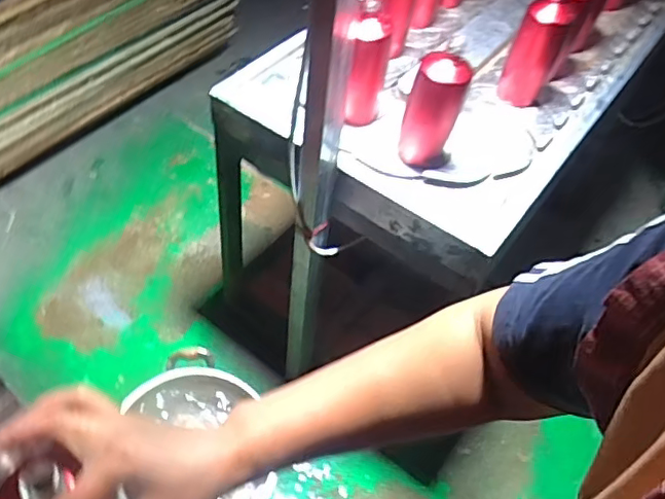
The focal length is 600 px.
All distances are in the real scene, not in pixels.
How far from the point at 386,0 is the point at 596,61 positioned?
1.495ft

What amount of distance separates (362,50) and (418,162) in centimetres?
20.3

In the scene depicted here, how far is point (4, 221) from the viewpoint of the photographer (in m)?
1.71

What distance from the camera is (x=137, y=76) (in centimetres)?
204.7

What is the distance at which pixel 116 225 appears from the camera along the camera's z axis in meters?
1.78

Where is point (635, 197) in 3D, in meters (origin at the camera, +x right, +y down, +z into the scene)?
(1.007, -0.175, 2.098)

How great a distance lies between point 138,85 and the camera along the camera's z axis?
2.08 m

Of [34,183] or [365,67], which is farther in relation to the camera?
[34,183]

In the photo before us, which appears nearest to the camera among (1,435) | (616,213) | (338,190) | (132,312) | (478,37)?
(1,435)

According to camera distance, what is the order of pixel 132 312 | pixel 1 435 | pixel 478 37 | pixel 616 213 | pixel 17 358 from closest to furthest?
1. pixel 1 435
2. pixel 478 37
3. pixel 17 358
4. pixel 132 312
5. pixel 616 213

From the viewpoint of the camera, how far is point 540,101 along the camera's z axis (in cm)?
117.8

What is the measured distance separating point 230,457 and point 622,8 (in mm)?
1380

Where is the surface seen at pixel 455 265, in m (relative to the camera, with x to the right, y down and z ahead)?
(0.191, 0.026, 0.962)

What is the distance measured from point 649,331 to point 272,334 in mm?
1398

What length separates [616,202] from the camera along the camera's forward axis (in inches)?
84.04

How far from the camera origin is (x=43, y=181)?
1830 mm

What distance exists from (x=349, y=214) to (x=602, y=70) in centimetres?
62.3

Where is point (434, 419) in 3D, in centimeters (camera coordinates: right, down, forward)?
(7.1, 12.0, 43.4)

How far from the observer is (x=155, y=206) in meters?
1.76

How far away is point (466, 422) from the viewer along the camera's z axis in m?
0.44

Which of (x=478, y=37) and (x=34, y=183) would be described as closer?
(x=478, y=37)

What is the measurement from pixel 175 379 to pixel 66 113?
1020 mm
